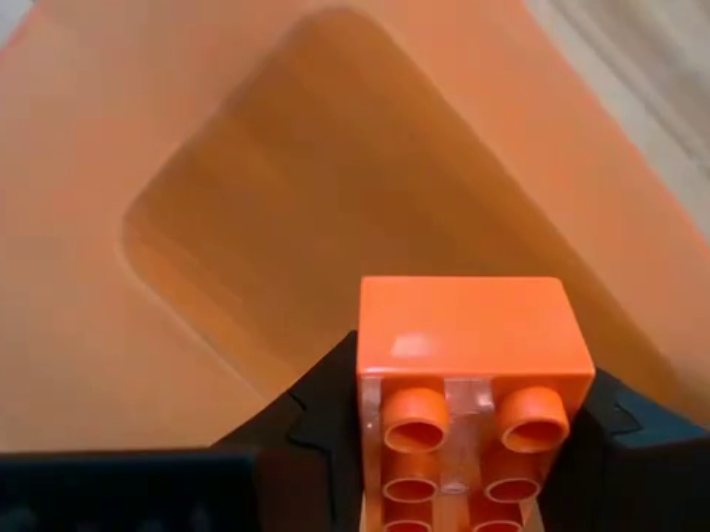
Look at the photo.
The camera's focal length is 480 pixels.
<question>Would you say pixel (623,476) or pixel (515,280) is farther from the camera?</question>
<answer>Pixel (515,280)</answer>
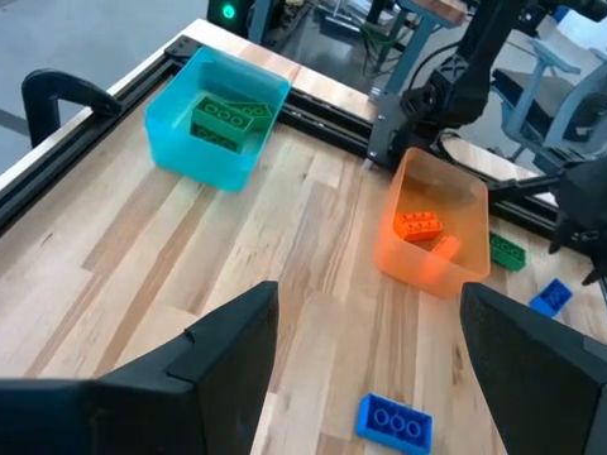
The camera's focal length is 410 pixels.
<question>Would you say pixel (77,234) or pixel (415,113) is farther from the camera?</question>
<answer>Pixel (415,113)</answer>
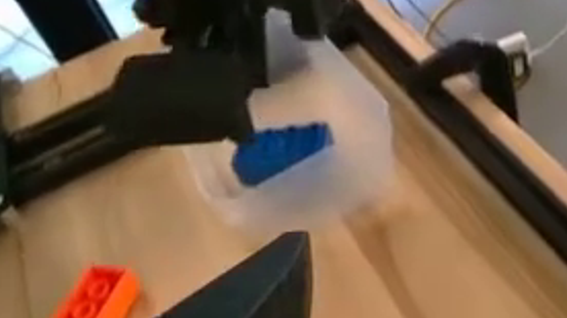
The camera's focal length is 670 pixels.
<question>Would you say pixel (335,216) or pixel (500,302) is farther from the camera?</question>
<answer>Pixel (335,216)</answer>
